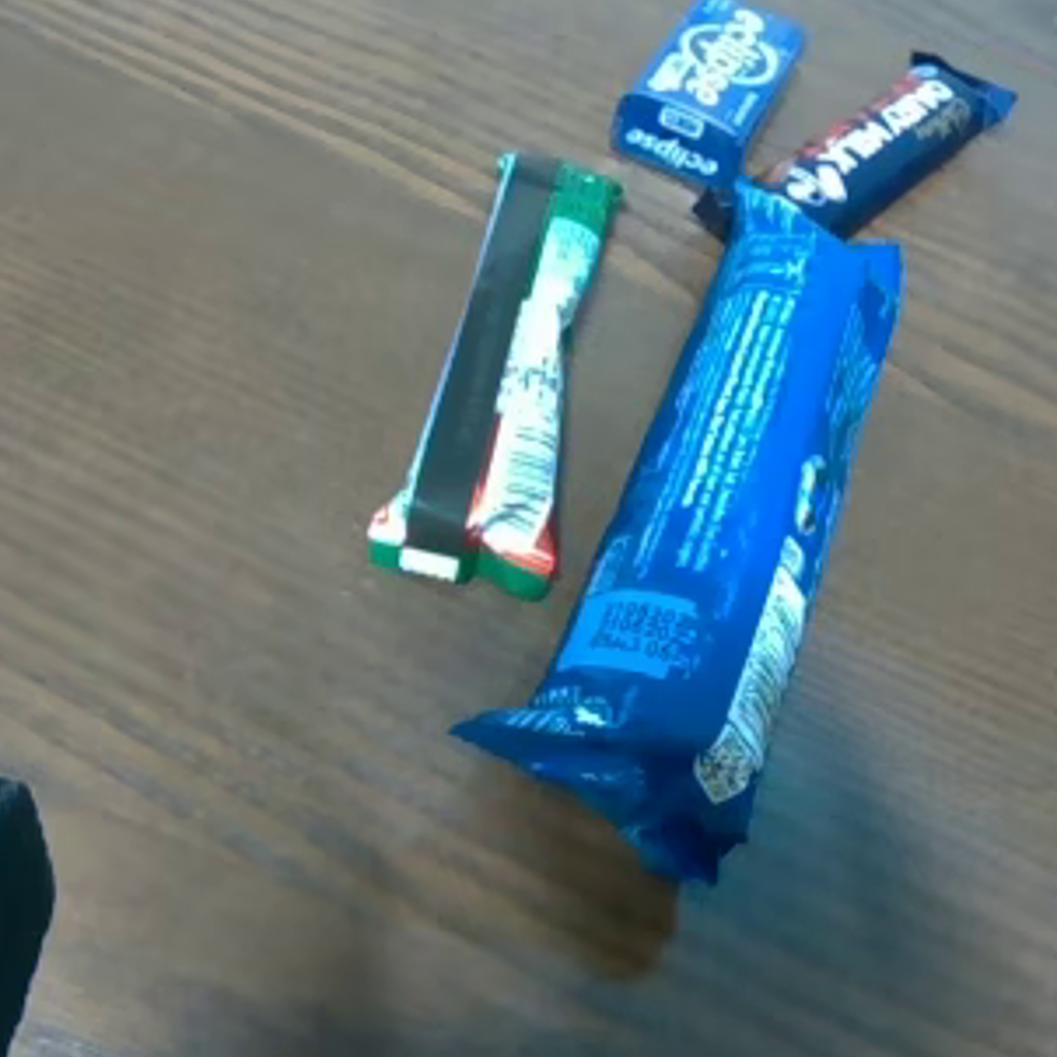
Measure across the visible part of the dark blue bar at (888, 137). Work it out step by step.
Real span ≈ 2.9 cm
Edges: (866, 109), (922, 180)
Span in the image = √((922 - 866)² + (180 - 109)²) = 90 px
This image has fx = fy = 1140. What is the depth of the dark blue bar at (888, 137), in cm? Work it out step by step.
Depth = focal length × real span / span in the image = 1140 × 2.9 / 90 = 36.7 cm
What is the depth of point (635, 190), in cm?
33.8
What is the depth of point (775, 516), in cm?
21.7
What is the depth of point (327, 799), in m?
0.211
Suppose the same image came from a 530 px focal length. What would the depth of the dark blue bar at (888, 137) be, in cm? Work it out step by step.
Depth = focal length × real span / span in the image = 530 × 2.9 / 90 = 17.1 cm
